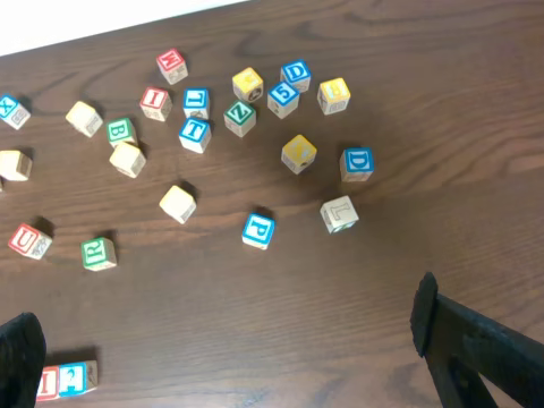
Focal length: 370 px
<question>To get the block located at (9, 109) more centred, should the arm rotate the camera a bit right?</question>
<answer>no</answer>
<question>Cropping slivers off the image's lower edge, which object is lost sooner, the block located at (9, 109) or the cube located at (28, 243)?</question>
<answer>the cube</answer>
